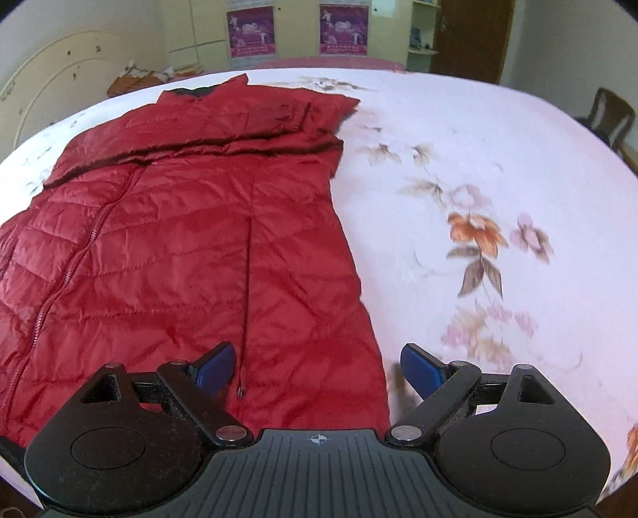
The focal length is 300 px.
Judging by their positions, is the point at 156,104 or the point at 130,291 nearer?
the point at 130,291

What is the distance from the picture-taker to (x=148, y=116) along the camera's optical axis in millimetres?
395

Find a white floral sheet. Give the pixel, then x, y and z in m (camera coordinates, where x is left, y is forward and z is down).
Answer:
(479, 223), at (-0.144, 0.237, -0.047)

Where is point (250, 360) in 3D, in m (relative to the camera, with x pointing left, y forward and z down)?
(0.036, 0.151, 0.045)

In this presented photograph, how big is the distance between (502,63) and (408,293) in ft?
11.242

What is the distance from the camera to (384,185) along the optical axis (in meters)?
0.266

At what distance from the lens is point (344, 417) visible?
12.9cm

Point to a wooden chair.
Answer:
[609,116]

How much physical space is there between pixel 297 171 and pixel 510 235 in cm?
20.5

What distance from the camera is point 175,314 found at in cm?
16.7

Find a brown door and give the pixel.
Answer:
(470, 35)

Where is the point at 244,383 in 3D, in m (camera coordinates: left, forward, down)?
(0.038, 0.142, 0.055)

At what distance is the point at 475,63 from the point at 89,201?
332.3 cm

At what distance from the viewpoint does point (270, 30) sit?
5.682 ft

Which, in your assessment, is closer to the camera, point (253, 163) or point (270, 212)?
point (270, 212)

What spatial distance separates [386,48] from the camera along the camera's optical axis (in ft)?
6.036

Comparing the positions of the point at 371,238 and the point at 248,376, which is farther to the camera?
the point at 371,238

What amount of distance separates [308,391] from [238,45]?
264.7 centimetres

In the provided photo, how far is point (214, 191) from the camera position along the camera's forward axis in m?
0.247

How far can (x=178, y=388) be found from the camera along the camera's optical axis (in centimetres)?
7.5
